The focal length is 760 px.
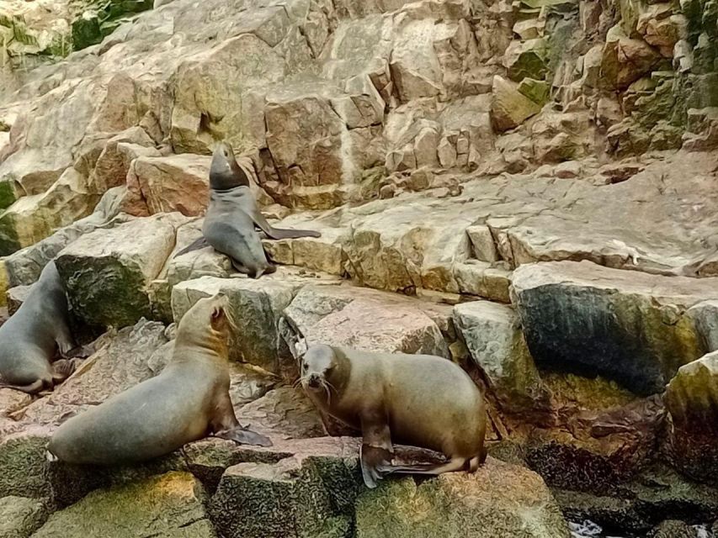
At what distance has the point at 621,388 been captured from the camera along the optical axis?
4633 millimetres

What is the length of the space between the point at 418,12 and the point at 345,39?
968 millimetres

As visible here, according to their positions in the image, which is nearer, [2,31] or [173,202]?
[173,202]

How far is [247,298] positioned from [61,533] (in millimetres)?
2119

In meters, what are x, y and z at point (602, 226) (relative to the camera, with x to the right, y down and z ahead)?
(1.83, -0.32, 5.73)

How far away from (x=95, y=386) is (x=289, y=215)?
9.77ft

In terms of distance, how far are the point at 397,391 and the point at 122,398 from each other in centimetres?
157

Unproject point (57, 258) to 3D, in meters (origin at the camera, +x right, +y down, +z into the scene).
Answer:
(-2.72, -0.09, 6.88)

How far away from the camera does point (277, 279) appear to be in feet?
20.4

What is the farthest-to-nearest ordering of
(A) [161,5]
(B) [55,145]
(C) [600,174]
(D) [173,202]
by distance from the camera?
1. (A) [161,5]
2. (B) [55,145]
3. (D) [173,202]
4. (C) [600,174]

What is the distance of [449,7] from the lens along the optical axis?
8.97 metres

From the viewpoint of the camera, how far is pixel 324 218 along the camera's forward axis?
25.0 feet

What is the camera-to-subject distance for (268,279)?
6.19 m

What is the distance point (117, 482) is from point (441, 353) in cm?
212

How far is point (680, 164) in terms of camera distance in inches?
250

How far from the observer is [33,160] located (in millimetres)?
10273

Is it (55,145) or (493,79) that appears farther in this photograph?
(55,145)

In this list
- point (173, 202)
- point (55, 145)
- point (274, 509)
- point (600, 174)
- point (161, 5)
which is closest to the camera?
point (274, 509)

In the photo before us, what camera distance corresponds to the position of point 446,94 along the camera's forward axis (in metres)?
8.70

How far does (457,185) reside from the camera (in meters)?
7.52

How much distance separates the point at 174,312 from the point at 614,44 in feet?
15.4

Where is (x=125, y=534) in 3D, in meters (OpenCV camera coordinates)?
(-1.23, 1.41, 4.04)

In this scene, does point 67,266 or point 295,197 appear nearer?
point 67,266
